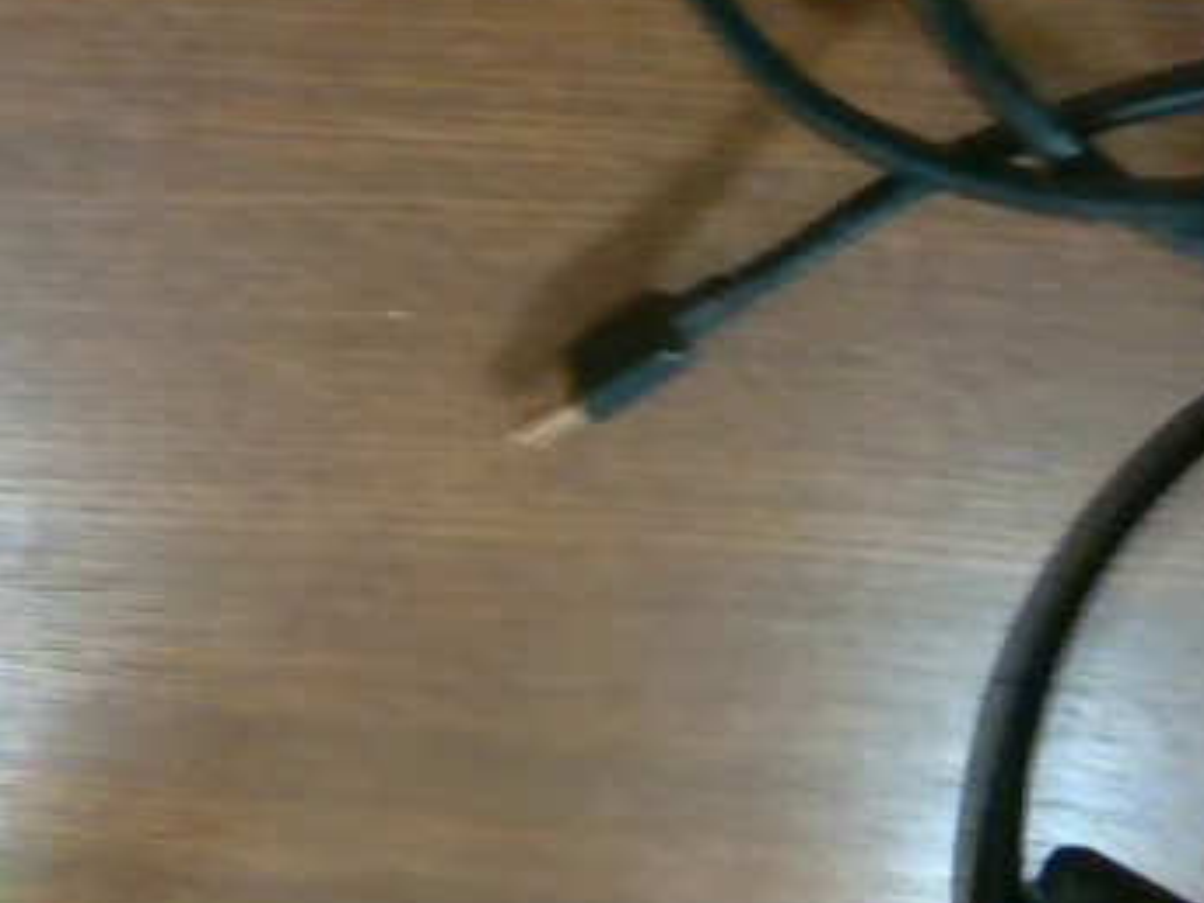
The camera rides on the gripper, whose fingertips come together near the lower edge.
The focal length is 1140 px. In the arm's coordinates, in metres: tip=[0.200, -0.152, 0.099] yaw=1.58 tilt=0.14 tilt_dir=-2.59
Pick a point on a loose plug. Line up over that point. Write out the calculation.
Loose plug: at (586, 390)
Going straight down, the gripper lands at: (546, 479)
Offset right in the image ≈ 0.006 m
Offset up in the image ≈ 0.017 m
Image right, in the arm's axes = (cos(yaw), sin(yaw)) = (cos(1.58), sin(1.58)) = (-0.009, 1.000)
Image up, in the arm's axes = (-sin(yaw), cos(yaw)) = (-1.000, -0.009)
Move = offset right * image right + offset up * image up = 0.006 * (-0.009, 1.000) + 0.017 * (-1.000, -0.009) = (-0.017, 0.006) m
Target = tip + move = (0.200, -0.152) + (-0.017, 0.006) = (0.183, -0.146) m
Distance to move = sqrt((-0.017)^2 + 0.006^2) = 0.018 m
Already lined up (within 0.02 m)? 0.018 < 0.02, so yes
